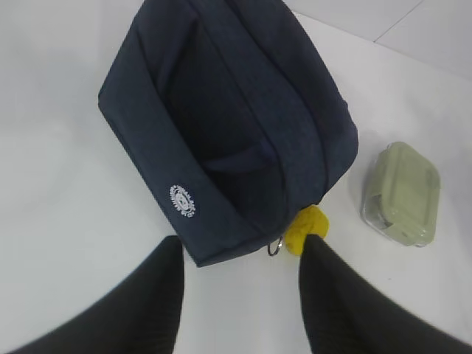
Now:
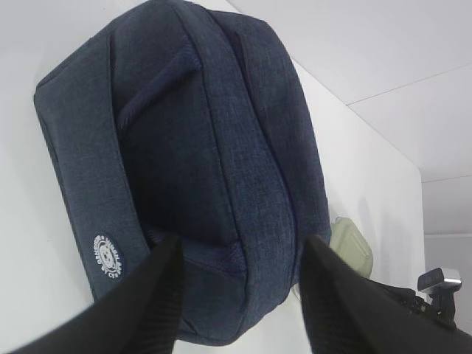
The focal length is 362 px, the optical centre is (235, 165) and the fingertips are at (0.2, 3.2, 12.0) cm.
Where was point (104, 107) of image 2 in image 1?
[145, 81]
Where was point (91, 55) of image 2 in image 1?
[127, 52]
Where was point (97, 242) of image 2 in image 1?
[172, 192]
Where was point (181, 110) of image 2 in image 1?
[197, 58]
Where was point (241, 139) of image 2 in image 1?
[249, 64]
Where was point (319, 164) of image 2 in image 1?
[329, 74]
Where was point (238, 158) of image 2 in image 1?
[249, 79]
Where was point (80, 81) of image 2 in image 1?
[125, 75]
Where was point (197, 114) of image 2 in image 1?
[208, 54]
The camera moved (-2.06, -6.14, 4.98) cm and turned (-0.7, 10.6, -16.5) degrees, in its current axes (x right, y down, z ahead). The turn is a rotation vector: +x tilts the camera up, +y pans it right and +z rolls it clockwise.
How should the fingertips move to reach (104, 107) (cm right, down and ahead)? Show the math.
Match in image 1: (145, 81)
Lens distortion: small
Corrected for the turn = (145, 81) rotated by (0.7, -10.6, 16.5) degrees = (101, 38)
Disparity in y = 38 − 107 = -69 px
Pixels from centre = 38 − 165 = -127 px
Depth = (focal length × move down − pixels from centre × move ahead) ÷ disparity = (362 × (-6.14) − (-127) × 4.98) ÷ (-69) = (-2222.68 − (-632.46)) ÷ (-69) = -1590.22 ÷ (-69) = 23.0 cm
Right of the camera = (x − centre x) × depth ÷ focal length = (104 − 235) × 23.0 ÷ 362 = -8.3 cm
Down from the camera = (y − centre y) × depth ÷ focal length = (107 − 165) × 23.0 ÷ 362 = -3.7 cm
From the fingertips = (right, down, depth) − fingertips = (-8.3, -3.7, 23.0) − (0.2, 3.2, 12.0) = (-8.5, -6.9, 11.0) cm
Between the fingers? no
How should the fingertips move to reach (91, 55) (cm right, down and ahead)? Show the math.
Match in image 1: (127, 52)
Lens distortion: small
Corrected for the turn = (127, 52) rotated by (0.7, -10.6, 16.5) degrees = (91, 1)
Disparity in y = 1 − 55 = -54 px
Pixels from centre = 1 − 165 = -164 px
Depth = (focal length × move down − pixels from centre × move ahead) ÷ disparity = (362 × (-6.14) − (-164) × 4.98) ÷ (-54) = (-2222.68 − (-816.72)) ÷ (-54) = -1405.96 ÷ (-54) = 26.0 cm
Right of the camera ≈ -10.3 cm
Down from the camera ≈ -7.7 cm
From the fingertips = (right, down, depth) − fingertips = (-10.3, -7.7, 26.0) − (0.2, 3.2, 12.0) = (-10.5, -10.9, 14.0) cm
Between the fingers? no
